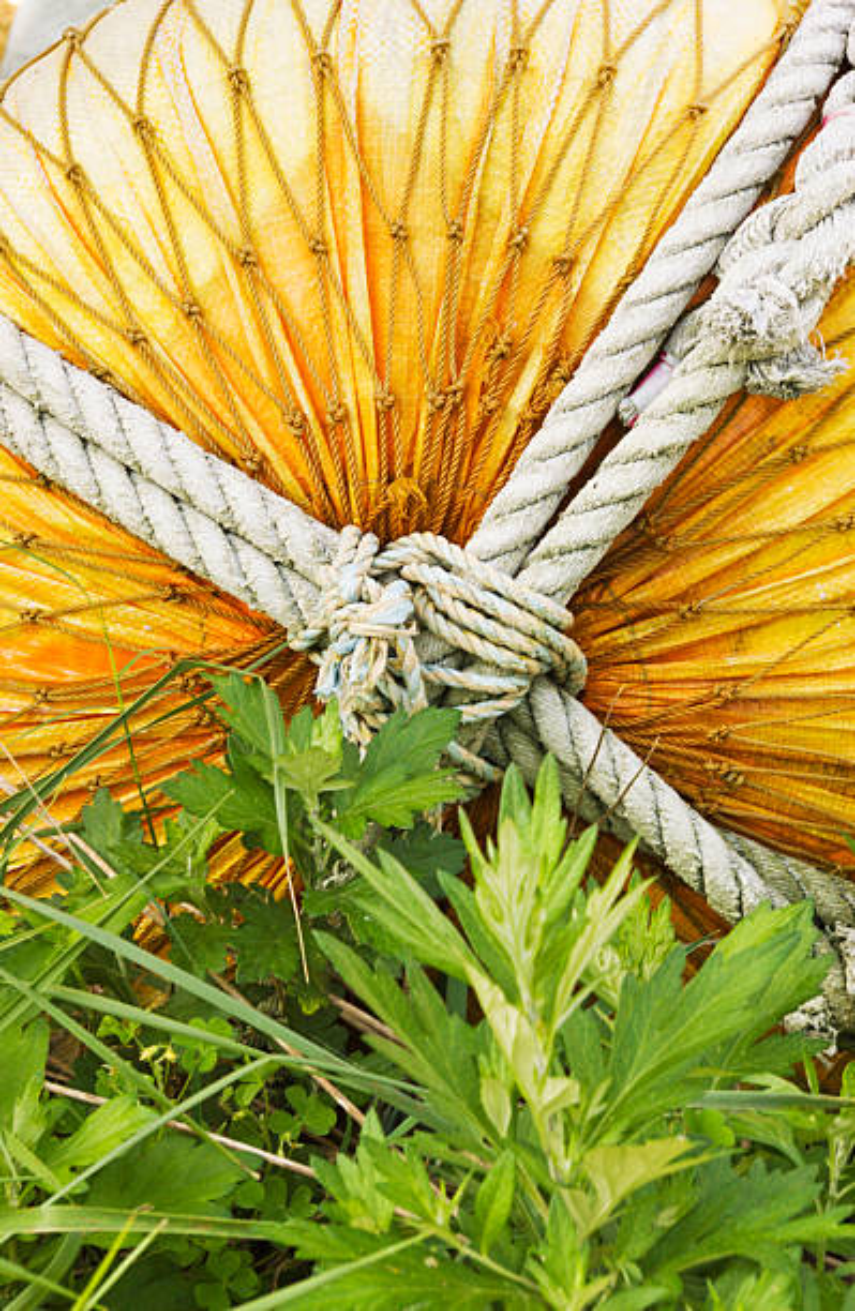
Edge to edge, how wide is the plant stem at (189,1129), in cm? 0.3 cm
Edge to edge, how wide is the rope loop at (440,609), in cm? 13.2 cm
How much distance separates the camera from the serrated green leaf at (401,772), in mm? The serrated green leaf at (401,772) sits about 812 mm away.
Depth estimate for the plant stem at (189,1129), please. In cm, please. Somewhere near 76.9 cm.
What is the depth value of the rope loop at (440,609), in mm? 1073 mm, roughly.
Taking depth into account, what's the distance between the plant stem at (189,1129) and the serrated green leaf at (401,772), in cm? Around 17.9 cm, point to point.
